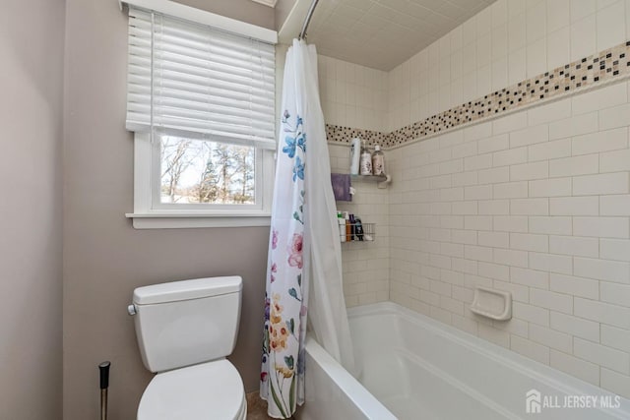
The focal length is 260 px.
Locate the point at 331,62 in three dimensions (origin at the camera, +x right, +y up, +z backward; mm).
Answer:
(119, 1086, -1922)

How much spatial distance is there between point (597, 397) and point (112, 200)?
2251mm

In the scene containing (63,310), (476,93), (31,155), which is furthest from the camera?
(476,93)

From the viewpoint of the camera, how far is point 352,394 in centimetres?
102

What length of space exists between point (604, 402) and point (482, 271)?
618 millimetres

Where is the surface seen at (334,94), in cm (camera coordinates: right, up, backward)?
(14, 84, -191)

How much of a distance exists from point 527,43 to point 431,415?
197cm

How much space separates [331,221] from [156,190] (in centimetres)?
96

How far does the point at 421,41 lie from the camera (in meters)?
1.73

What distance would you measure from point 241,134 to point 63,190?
88 cm

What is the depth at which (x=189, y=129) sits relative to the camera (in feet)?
4.64

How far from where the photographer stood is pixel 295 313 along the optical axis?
1.35 metres

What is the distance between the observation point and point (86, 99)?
4.10 feet

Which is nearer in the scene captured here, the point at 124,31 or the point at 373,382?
the point at 124,31

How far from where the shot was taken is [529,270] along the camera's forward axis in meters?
1.24

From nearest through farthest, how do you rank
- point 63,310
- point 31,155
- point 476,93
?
point 31,155, point 63,310, point 476,93

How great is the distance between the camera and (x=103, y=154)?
4.19 ft

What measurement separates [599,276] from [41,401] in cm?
230

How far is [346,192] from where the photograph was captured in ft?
6.02

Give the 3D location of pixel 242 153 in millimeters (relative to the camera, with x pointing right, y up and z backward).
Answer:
(-452, 351, -1633)

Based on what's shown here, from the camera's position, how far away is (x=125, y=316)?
1310 millimetres

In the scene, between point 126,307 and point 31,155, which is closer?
point 31,155

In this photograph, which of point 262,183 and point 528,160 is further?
point 262,183
